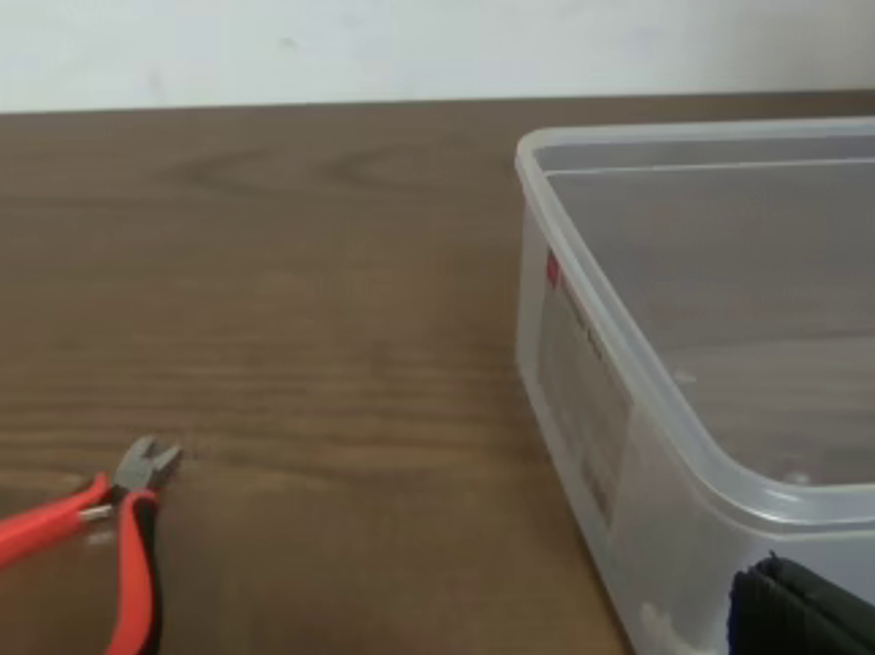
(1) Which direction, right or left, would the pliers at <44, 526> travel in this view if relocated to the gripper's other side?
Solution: Right.
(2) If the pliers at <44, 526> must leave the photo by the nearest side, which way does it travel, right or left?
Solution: Left.
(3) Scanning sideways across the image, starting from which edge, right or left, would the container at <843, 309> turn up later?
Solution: Left.
